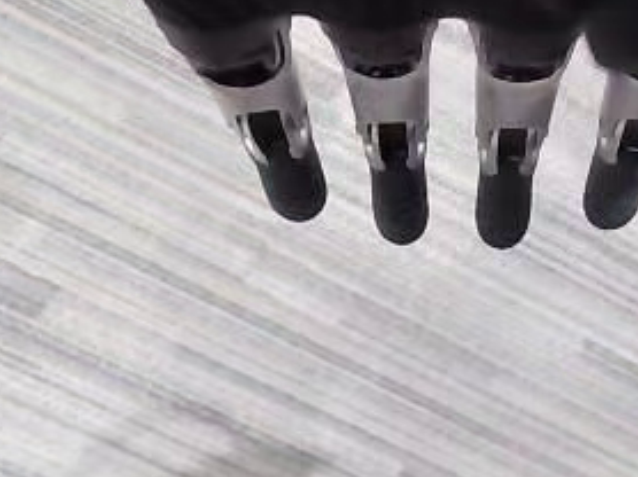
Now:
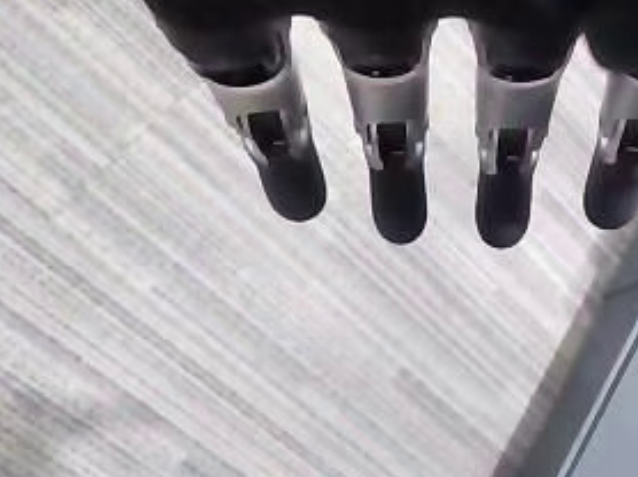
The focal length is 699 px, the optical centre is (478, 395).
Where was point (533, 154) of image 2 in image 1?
on the gripper
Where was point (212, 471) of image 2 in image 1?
[427, 476]
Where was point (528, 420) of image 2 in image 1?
out of view
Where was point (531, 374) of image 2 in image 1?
out of view
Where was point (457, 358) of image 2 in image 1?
out of view
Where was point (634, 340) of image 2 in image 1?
out of view
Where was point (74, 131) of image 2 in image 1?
[245, 199]
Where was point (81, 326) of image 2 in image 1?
[289, 369]
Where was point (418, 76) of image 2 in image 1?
on the gripper
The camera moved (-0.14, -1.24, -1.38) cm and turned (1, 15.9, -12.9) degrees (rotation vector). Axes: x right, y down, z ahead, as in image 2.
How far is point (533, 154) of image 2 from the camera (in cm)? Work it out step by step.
In image 1: it moves with the camera, so can't triangulate
Depth ~ 15.8 cm
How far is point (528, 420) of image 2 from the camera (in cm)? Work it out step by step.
In image 1: out of view, so can't triangulate
Depth ~ 78.0 cm
